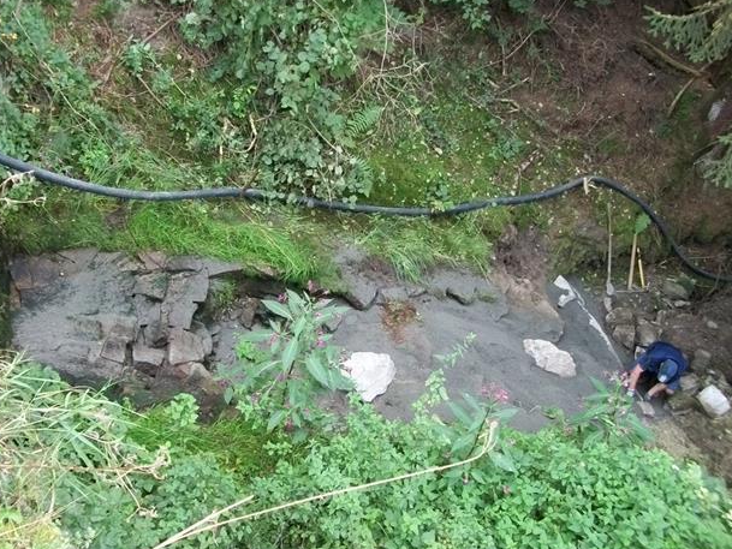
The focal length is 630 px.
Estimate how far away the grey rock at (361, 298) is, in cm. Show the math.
Edges: (344, 293), (378, 293)
Real size ≈ 28.4 cm
Apparent size = 378 − 344 = 34 px
Distance = focal length × real size / apparent size = 630 × 28.4 / 34 = 526.2 cm
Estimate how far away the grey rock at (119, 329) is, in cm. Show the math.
Edges: (97, 321), (137, 326)
Real size ≈ 28.7 cm
Apparent size = √((137 − 97)² + (326 − 321)²) = 40 px
Distance = focal length × real size / apparent size = 630 × 28.7 / 40 = 452.0 cm
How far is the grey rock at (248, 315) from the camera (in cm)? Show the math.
Edges: (249, 297), (247, 328)
Real size ≈ 25.1 cm
Apparent size = √((249 − 247)² + (328 − 297)²) = 31 px
Distance = focal length × real size / apparent size = 630 × 25.1 / 31 = 510.1 cm
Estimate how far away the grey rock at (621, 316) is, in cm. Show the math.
Edges: (604, 317), (634, 314)
Real size ≈ 29.2 cm
Apparent size = √((634 − 604)² + (317 − 314)²) = 30 px
Distance = focal length × real size / apparent size = 630 × 29.2 / 30 = 613.2 cm
